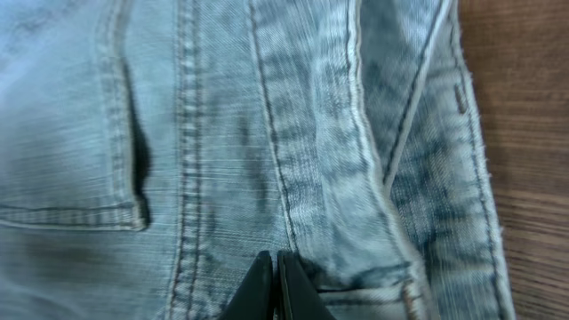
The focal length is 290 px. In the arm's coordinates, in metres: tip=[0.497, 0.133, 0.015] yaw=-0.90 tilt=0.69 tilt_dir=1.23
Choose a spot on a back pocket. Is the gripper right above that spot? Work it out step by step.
Back pocket: pixel (68, 170)
Going straight down, the gripper lands at: (298, 256)
Offset right in the image ~ -0.114 m
Offset up in the image ~ 0.036 m
Image right, in the arm's axes = (cos(yaw), sin(yaw)) = (cos(-0.90), sin(-0.90)) = (0.622, -0.783)
Image up, in the arm's axes = (-sin(yaw), cos(yaw)) = (0.783, 0.622)
Move = offset right * image right + offset up * image up = -0.114 * (0.622, -0.783) + 0.036 * (0.783, 0.622) = (-0.043, 0.112) m
Target = tip + move = (0.497, 0.133) + (-0.043, 0.112) = (0.454, 0.245) m
Length of the move = sqrt((-0.043)**2 + 0.112**2) = 0.120 m
Lined up (within 0.02 m)? 0.120 >= 0.02, so no
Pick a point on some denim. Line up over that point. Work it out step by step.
Denim: pixel (229, 128)
Going straight down, the gripper lands at: (298, 256)
Offset right in the image ~ -0.029 m
Offset up in the image ~ 0.051 m
Image right, in the arm's axes = (cos(yaw), sin(yaw)) = (cos(-0.90), sin(-0.90)) = (0.622, -0.783)
Image up, in the arm's axes = (-sin(yaw), cos(yaw)) = (0.783, 0.622)
Move = offset right * image right + offset up * image up = -0.029 * (0.622, -0.783) + 0.051 * (0.783, 0.622) = (0.022, 0.054) m
Target = tip + move = (0.497, 0.133) + (0.022, 0.054) = (0.519, 0.187) m
Length of the move = sqrt(0.022**2 + 0.054**2) = 0.058 m
Lined up before moving (within 0.02 m)? 0.058 >= 0.02, so no
